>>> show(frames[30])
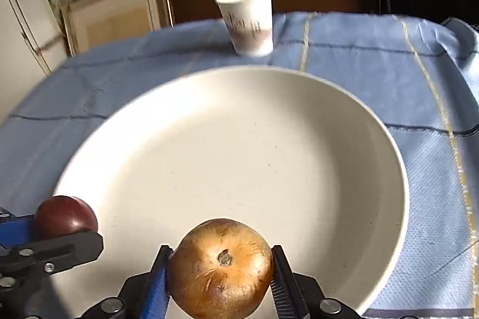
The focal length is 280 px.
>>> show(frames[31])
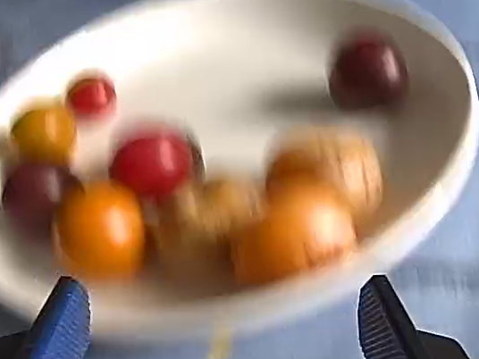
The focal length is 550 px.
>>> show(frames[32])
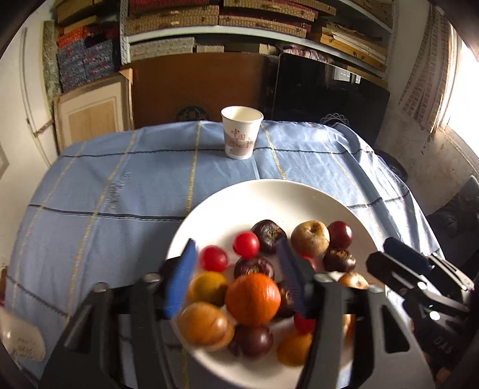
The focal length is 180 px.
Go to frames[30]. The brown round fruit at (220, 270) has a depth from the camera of 9.9cm.
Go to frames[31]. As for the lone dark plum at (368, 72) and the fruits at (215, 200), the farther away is the lone dark plum.
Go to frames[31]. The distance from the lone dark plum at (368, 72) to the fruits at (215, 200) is 10.4cm.
